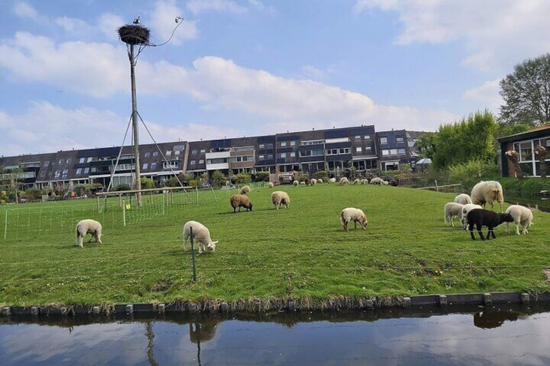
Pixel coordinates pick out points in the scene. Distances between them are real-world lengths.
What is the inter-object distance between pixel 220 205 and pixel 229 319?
67.7 feet

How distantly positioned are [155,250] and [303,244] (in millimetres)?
5146

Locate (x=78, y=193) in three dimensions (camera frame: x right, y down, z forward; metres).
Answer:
(-32.85, 1.74, 70.31)

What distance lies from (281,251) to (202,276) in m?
2.68

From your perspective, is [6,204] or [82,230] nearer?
[82,230]

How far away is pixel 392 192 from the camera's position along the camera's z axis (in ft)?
109

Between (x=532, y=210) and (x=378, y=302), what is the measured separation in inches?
574

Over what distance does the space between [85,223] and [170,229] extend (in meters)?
4.08

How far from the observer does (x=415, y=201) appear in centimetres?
2492

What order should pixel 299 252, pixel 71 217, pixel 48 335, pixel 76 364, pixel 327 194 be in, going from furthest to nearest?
pixel 327 194 → pixel 71 217 → pixel 299 252 → pixel 48 335 → pixel 76 364

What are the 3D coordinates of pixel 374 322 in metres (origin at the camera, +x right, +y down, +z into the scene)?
(2.25, 3.14, 9.47)

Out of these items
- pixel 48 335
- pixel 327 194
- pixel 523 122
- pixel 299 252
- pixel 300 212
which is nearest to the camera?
pixel 48 335

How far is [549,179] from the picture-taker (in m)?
29.7

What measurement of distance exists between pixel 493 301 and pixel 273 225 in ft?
33.9

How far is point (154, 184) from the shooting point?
72438 millimetres

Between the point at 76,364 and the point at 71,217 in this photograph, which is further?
the point at 71,217

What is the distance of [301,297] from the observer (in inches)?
404

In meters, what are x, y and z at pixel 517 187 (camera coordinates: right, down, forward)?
(18.89, 0.35, 32.66)

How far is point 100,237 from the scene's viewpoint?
17.4m

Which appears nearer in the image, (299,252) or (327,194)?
(299,252)

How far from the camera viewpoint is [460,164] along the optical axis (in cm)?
4812

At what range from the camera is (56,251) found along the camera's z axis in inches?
632

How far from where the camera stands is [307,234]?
15992mm
